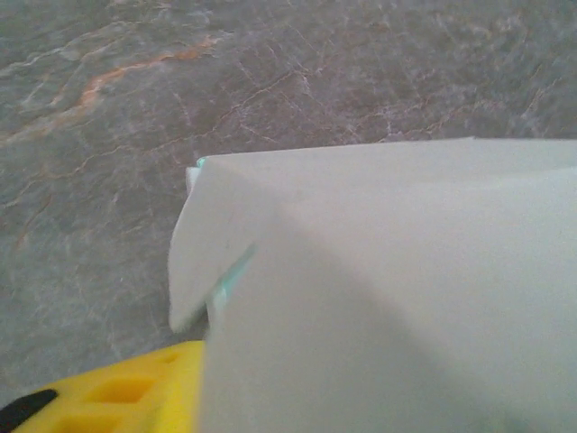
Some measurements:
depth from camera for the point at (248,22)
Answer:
23.1 centimeters.
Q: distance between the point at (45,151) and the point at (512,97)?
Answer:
31.3 centimeters.
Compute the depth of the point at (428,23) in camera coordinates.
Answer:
26.5 centimeters.
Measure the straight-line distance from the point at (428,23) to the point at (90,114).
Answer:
24.4 centimeters.
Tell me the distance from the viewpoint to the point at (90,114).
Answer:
19.5 centimeters.
